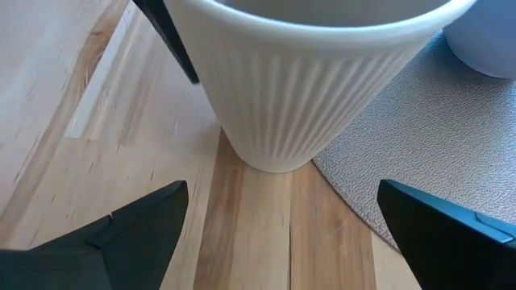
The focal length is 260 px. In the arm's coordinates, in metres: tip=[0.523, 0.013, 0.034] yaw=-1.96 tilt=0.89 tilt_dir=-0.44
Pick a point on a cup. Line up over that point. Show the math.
Cup: at (310, 76)
Going straight down, the gripper lands at: (288, 189)
Offset right in the picture: about -0.003 m
Offset up in the picture: about 0.003 m
Picture right, in the arm's axes = (cos(yaw), sin(yaw)) = (cos(-1.96), sin(-1.96)) = (-0.379, -0.925)
Picture up, in the arm's axes = (-sin(yaw), cos(yaw)) = (0.925, -0.379)
Move = offset right * picture right + offset up * picture up = -0.003 * (-0.379, -0.925) + 0.003 * (0.925, -0.379) = (0.004, 0.002) m
New position = tip + move = (0.523, 0.013) + (0.004, 0.002) = (0.527, 0.015) m
Length of the move = sqrt(0.004^2 + 0.002^2) = 0.004 m
Lined up to begin with (within 0.02 m)? 0.004 < 0.02, so yes
